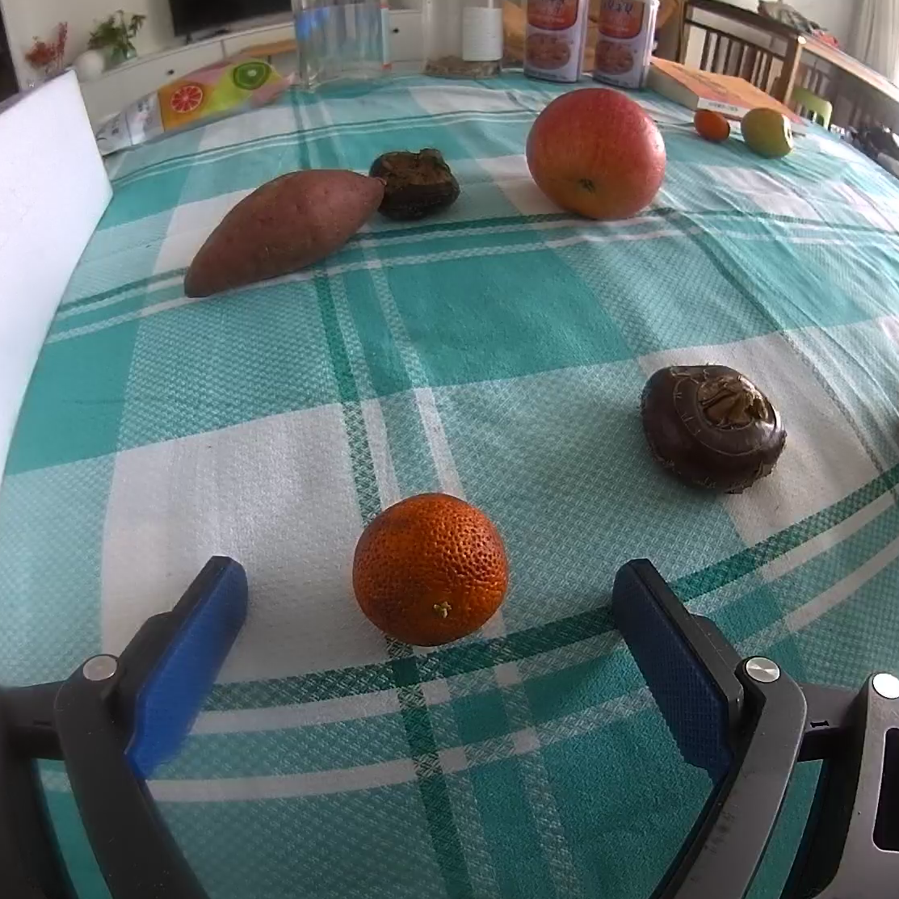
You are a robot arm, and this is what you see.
If the camera focused exactly on the sweet potato, would the tangerine seen at (430, 566) be blurred because it lies behind the focus or in front of the focus?
in front of the focus
Cutting a taut straight cable from the camera to each object, which object, the sweet potato or the tangerine seen at (430, 566), gets the longer cable?
the sweet potato
In the image, which direction should the red apple be nudged to increase its distance from the tangerine seen at (430, 566), right or left?
right
Picture this frame reflected across its vertical center line. On which side of the red apple, right or left, does the sweet potato land?
right
Suppose a life-size photo of the red apple is scaled to the real-world size of the tangerine seen at (430, 566). Does it get reduced?
yes
Suppose the robot's fingers can barely span the tangerine seen at (430, 566). Would they span the red apple?
no
